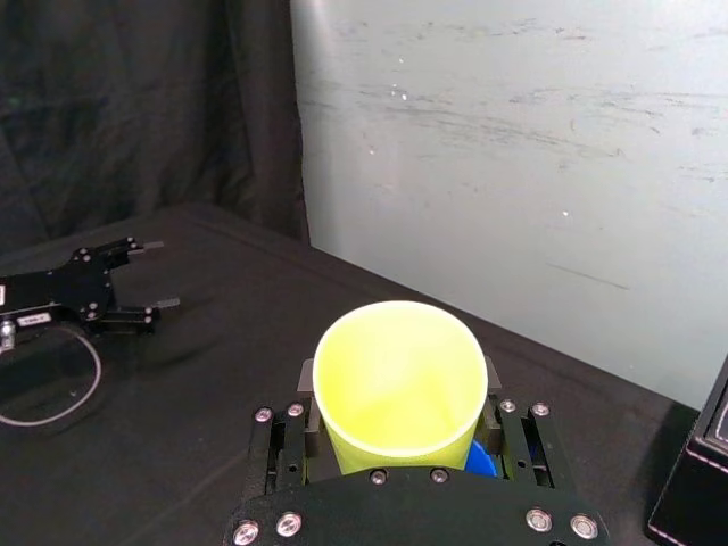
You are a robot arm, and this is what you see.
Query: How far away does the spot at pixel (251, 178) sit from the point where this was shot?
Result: Roughly 91.5 cm.
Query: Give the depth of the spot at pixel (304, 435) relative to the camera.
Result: Roughly 15.4 cm.
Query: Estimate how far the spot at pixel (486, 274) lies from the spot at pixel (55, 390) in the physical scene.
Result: Roughly 65.7 cm.
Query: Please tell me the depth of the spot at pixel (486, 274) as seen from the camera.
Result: Roughly 81.7 cm.
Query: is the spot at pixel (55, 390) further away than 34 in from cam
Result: No.
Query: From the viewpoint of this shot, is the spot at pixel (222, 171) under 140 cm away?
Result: Yes.
